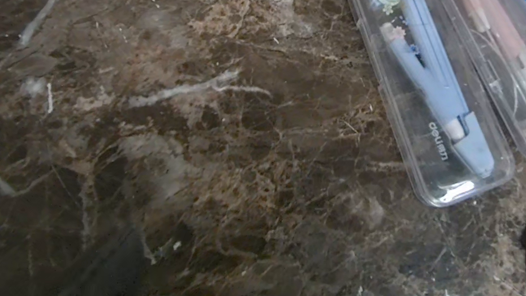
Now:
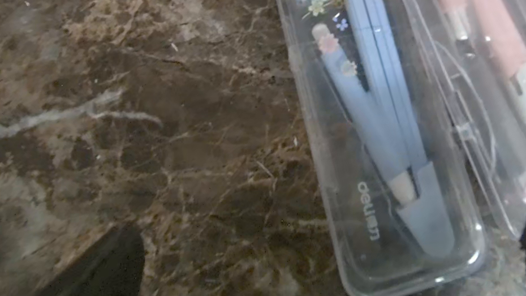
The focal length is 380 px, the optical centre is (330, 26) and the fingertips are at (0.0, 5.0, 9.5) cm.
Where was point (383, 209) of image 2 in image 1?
[445, 141]
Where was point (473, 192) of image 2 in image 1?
[501, 131]
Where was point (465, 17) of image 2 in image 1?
[484, 17]
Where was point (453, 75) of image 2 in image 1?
[482, 53]
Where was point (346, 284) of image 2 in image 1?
[422, 195]
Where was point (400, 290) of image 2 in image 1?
[461, 199]
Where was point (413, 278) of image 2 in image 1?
[468, 189]
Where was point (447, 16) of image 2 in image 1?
[472, 17]
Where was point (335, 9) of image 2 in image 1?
[398, 12]
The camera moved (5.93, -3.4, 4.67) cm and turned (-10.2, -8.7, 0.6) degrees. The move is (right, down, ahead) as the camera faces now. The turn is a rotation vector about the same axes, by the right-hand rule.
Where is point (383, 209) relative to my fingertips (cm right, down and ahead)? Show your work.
Match in image 1: (445, 141)
Lens distortion: small
Corrected for the turn = (445, 141) rotated by (10.2, 8.7, -0.6) degrees = (507, 73)
Shift in y = 73 - 209 = -136 px
Pixels from centre = 73 - 26 = 47 px
Depth = (focal length · move down - pixels from centre · move ahead) / shift = (380 · (-3.4) - 47 · 4.67) / (-136) = (-1292 - 219.49) / (-136) = -1511.49 / (-136) = 11.1 cm
Right of the camera ≈ 1.6 cm
Down from the camera ≈ 5.0 cm
Offset = (right, down, depth) - fingertips = (1.6, 5.0, 11.1) - (0.0, 5.0, 9.5) = (1.6, 0.0, 1.6) cm
If I closed now, would that point be between the fingertips? maybe
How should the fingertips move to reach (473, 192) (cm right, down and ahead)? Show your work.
Match in image 1: (501, 131)
Lens distortion: small
Corrected for the turn = (501, 131) rotated by (10.2, 8.7, -0.6) degrees = (570, 64)
Shift in y = 64 - 192 = -128 px
Pixels from centre = 64 - 26 = 38 px
Depth = (focal length · move down - pixels from centre · move ahead) / shift = (380 · (-3.4) - 38 · 4.67) / (-128) = (-1292 - 177.46) / (-128) = -1469.46 / (-128) = 11.5 cm
Right of the camera ≈ 4.3 cm
Down from the camera ≈ 4.7 cm
Offset = (right, down, depth) - fingertips = (4.3, 4.7, 11.5) - (0.0, 5.0, 9.5) = (4.3, -0.3, 2.0) cm
If I closed now, would that point be between the fingertips? no
